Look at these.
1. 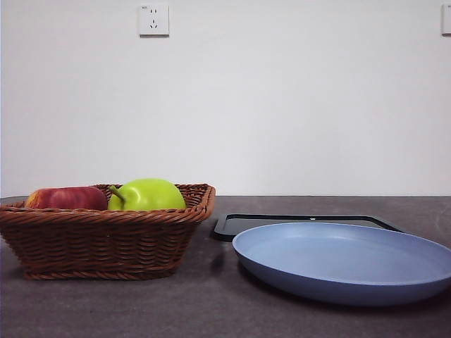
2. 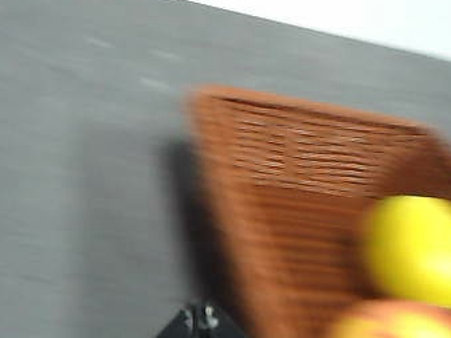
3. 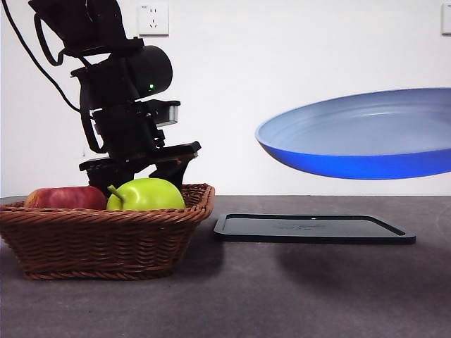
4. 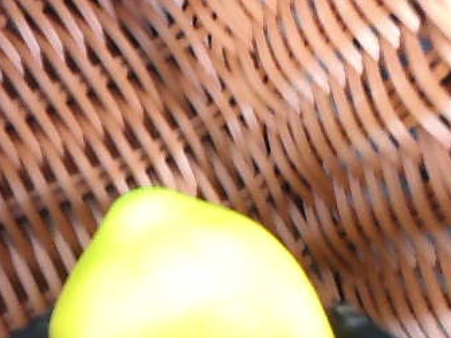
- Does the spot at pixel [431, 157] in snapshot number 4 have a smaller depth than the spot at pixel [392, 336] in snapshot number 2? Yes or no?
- yes
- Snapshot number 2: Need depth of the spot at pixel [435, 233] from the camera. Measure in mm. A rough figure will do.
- 312 mm
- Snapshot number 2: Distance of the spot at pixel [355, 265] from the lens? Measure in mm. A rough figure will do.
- 366 mm
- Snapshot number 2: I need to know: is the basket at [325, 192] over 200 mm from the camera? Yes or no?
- yes
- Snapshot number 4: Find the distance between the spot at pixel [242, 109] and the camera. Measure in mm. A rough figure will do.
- 157 mm
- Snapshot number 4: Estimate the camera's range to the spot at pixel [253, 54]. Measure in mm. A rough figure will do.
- 151 mm
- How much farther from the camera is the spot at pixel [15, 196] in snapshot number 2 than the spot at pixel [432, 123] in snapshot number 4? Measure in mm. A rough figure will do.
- 216 mm
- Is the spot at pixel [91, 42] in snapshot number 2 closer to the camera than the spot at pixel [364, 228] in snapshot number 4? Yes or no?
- no
